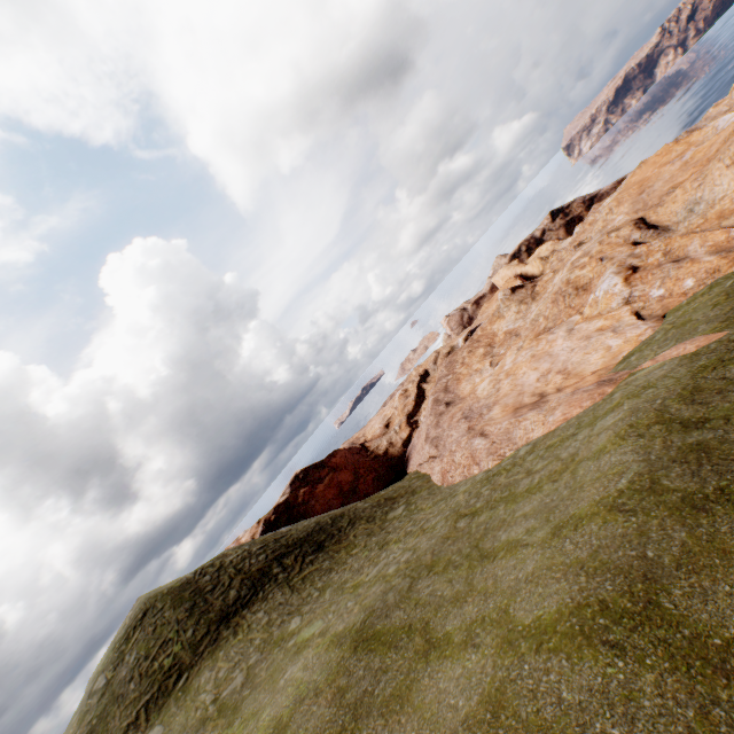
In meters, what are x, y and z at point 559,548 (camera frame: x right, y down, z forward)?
(4.38, 4.14, 8.36)

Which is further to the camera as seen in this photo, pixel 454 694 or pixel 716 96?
pixel 716 96

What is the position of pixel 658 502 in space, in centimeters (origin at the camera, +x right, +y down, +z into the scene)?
(601, 280, 756)

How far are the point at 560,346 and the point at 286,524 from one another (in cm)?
2896

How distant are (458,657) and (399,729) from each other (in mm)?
1718

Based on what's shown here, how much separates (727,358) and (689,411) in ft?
9.01

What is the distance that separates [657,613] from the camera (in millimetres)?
5699

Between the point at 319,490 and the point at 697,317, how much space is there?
34787 mm

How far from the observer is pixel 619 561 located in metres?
6.86

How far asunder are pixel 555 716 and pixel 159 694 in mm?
21046

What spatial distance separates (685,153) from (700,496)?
39.1m

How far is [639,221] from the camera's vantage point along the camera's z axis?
26984 mm

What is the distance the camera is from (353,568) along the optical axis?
63.1 ft

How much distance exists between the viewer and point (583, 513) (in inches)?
347

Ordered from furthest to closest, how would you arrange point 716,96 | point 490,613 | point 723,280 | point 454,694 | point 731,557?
1. point 716,96
2. point 723,280
3. point 490,613
4. point 454,694
5. point 731,557

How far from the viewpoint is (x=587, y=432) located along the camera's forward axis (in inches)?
524

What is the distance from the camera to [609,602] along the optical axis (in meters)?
6.24

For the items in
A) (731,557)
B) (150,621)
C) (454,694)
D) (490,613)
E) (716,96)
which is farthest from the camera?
(716,96)

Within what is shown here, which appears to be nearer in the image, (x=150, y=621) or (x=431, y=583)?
(x=431, y=583)

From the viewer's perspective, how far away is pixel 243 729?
472 inches

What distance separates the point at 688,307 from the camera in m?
17.4

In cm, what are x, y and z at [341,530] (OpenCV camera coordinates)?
(-175, 1109, 2491)

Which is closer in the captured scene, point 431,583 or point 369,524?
point 431,583
